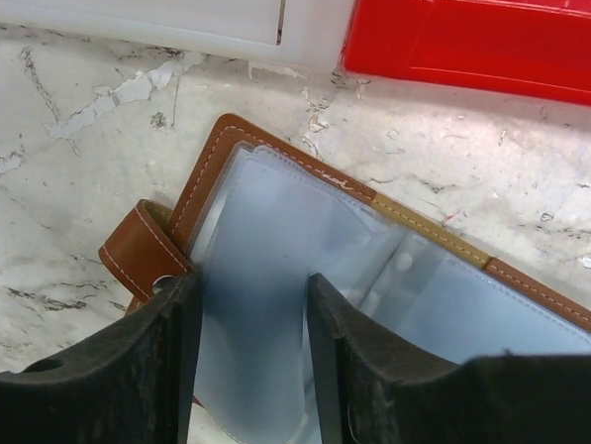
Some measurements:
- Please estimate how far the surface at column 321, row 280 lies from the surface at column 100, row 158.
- 8.7 centimetres.
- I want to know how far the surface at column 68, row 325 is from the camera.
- 16.0 centimetres.
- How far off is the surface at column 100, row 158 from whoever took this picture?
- 14.6 centimetres.
